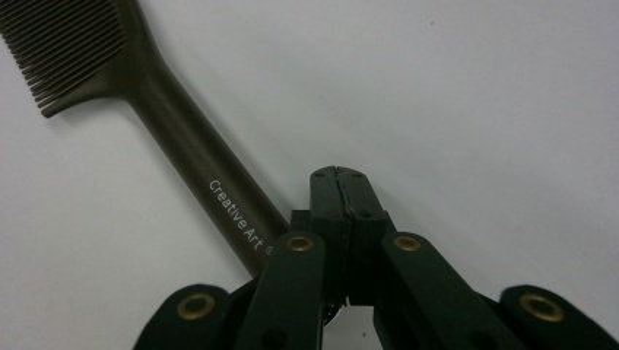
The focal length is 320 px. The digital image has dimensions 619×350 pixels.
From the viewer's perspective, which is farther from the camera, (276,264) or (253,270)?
(253,270)

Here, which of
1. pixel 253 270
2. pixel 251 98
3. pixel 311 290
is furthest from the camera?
pixel 251 98

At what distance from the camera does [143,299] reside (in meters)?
0.105

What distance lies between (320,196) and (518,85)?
0.115 metres

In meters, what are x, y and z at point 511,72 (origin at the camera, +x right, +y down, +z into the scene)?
(0.090, -0.046, 0.140)

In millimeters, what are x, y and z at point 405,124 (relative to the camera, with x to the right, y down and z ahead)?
(39, -20, 130)

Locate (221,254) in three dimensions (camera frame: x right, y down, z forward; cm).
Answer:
(-3.1, 2.8, 11.1)

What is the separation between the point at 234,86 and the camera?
5.02 inches

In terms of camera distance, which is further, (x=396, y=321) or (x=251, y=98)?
(x=251, y=98)

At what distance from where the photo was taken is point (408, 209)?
4.76 inches

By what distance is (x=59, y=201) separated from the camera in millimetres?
111

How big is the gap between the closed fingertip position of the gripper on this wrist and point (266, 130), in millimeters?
37

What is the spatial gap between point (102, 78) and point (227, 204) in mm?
57

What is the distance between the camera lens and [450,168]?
4.98 inches

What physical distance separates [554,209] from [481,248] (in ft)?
0.120

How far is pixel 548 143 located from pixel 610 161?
2.8 cm

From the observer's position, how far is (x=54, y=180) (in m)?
0.113

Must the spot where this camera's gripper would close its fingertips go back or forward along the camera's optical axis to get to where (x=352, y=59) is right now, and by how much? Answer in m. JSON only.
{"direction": "forward", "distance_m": 0.023}

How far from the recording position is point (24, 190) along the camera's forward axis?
0.111 metres

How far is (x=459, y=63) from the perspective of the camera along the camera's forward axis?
0.456ft

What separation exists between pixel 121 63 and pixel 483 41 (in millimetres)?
147

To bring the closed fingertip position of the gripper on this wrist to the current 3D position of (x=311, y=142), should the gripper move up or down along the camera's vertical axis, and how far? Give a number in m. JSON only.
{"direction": "up", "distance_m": 0.019}

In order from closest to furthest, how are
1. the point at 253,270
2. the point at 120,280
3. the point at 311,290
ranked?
1. the point at 311,290
2. the point at 253,270
3. the point at 120,280

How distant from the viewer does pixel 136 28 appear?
99 mm

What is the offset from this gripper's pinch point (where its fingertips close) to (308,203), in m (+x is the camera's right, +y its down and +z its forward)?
(-0.009, 0.004, 0.004)

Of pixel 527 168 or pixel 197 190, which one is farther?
pixel 527 168

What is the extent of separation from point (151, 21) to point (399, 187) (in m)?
0.123
